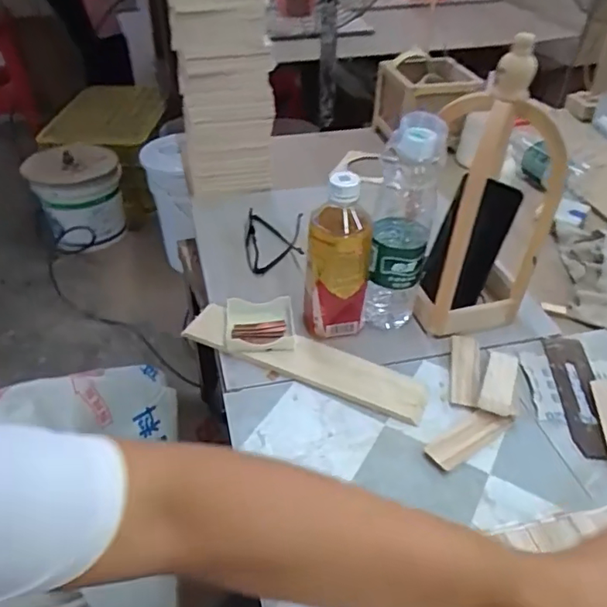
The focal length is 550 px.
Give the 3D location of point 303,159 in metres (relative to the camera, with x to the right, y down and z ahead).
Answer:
(-0.001, -0.273, 1.045)

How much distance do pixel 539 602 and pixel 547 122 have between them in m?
0.416

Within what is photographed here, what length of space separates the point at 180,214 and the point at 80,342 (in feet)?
1.542

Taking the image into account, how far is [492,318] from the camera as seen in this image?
643 millimetres

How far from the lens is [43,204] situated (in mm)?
1838

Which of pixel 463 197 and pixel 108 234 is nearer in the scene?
pixel 463 197

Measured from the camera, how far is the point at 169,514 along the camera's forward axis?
1.078ft

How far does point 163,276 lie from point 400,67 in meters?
1.079

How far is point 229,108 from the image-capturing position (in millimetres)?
782

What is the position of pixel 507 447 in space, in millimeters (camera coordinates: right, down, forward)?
(195, 138, 529)

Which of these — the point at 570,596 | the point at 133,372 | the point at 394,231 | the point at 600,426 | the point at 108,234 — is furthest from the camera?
the point at 108,234

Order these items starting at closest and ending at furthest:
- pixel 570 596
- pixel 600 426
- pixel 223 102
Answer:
pixel 570 596 < pixel 600 426 < pixel 223 102

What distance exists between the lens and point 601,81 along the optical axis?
116.5cm

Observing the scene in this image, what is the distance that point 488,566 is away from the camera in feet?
1.054

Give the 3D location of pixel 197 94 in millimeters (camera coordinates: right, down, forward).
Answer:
(-147, -290, 768)

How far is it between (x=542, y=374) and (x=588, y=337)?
0.341ft

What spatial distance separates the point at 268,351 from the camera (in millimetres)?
601

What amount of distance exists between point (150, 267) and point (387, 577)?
1634 mm

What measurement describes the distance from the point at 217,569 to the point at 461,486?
0.250 meters

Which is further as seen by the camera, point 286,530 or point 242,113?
point 242,113

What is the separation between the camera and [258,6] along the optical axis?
0.712 metres

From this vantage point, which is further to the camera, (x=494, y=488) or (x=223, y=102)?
(x=223, y=102)

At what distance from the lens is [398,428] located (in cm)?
53.9
